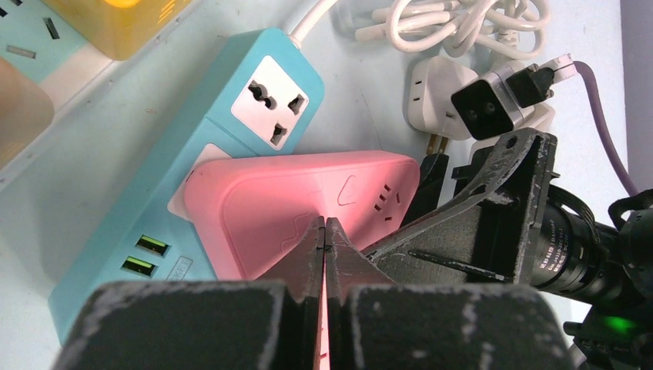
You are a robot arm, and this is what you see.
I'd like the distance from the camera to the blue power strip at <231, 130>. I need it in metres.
0.151 m
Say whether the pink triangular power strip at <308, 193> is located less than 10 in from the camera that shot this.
yes
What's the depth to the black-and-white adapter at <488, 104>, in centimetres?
21.6 cm
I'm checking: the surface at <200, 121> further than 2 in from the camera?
yes
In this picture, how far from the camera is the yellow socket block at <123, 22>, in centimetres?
9.4 cm
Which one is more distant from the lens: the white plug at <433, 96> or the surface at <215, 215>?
the white plug at <433, 96>
